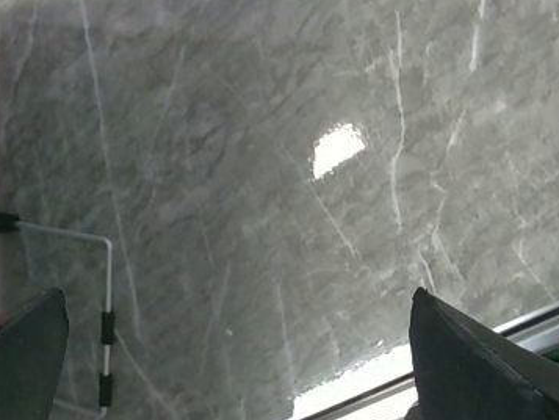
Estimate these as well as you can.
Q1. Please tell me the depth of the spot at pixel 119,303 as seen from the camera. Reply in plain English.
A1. The spot at pixel 119,303 has a depth from the camera of 19.1 in.

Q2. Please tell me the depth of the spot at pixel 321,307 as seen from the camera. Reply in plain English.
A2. The spot at pixel 321,307 has a depth from the camera of 16.3 in.

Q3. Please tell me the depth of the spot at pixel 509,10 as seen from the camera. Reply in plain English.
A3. The spot at pixel 509,10 has a depth from the camera of 13.8 in.

